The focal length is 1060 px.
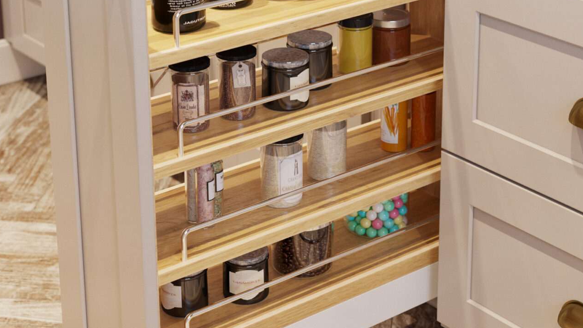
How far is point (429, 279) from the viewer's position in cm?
162

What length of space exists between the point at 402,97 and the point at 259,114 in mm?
210

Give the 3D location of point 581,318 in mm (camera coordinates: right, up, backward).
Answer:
(386, -205, -1401)

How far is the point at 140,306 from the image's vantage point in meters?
1.27

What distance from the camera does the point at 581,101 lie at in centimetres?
131

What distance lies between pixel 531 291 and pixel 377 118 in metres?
0.44

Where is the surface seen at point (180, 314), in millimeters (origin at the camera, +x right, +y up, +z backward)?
(-149, -200, -1426)

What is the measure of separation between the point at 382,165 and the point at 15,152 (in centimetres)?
123

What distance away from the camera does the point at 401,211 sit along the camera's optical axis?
167cm

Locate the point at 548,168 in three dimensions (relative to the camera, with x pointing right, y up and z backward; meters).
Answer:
(0.34, -0.01, -1.38)

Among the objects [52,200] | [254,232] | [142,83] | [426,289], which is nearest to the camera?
[142,83]

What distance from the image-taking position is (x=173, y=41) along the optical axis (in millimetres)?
1223

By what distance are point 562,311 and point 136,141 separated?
637mm

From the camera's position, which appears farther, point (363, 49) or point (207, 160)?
point (363, 49)

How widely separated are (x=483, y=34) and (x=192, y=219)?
464 millimetres

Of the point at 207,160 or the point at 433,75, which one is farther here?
the point at 433,75

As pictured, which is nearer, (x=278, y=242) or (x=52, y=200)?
(x=278, y=242)

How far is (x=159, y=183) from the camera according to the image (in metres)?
2.48

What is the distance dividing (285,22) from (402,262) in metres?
0.46

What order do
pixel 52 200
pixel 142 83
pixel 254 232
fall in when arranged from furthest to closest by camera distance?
pixel 52 200 > pixel 254 232 > pixel 142 83

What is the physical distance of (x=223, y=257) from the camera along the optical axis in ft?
4.40

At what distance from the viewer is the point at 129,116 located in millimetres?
1184

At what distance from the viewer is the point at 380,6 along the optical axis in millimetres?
1378
